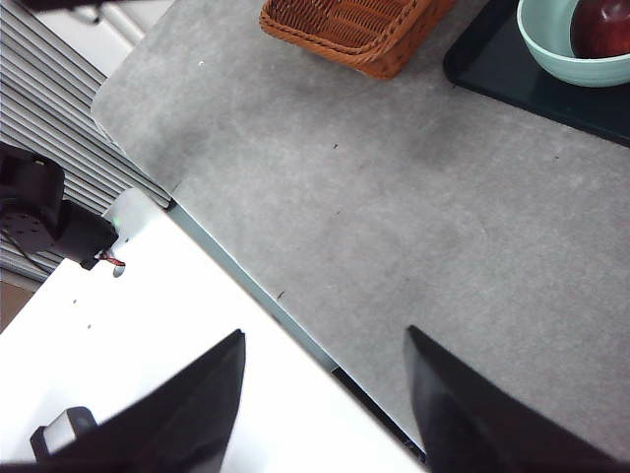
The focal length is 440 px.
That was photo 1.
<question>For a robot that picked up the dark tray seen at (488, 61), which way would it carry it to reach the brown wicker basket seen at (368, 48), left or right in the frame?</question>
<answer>left</answer>
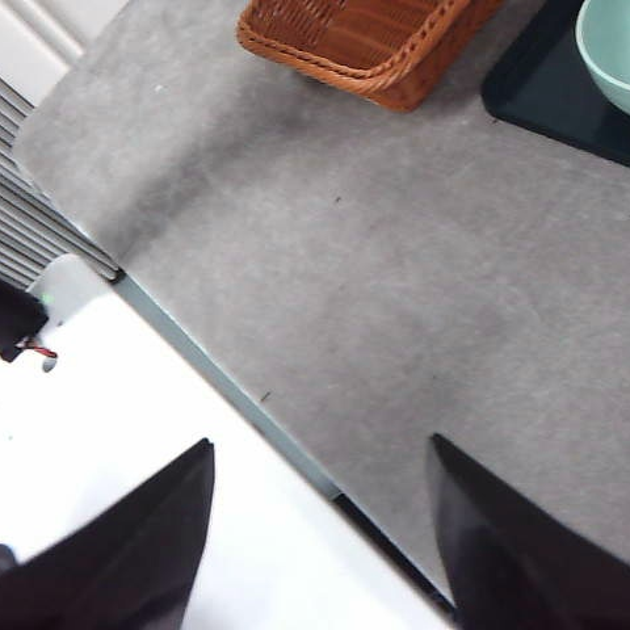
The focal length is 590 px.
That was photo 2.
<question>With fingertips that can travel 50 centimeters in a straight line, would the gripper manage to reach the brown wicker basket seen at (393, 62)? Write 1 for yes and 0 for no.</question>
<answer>1</answer>
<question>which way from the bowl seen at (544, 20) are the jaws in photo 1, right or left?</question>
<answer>left</answer>
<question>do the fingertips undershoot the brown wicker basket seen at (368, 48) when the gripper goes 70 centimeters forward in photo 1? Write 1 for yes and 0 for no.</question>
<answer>0</answer>
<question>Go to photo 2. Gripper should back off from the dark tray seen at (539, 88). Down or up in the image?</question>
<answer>down</answer>
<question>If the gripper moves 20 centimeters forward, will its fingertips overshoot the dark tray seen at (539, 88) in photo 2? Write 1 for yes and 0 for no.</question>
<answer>0</answer>
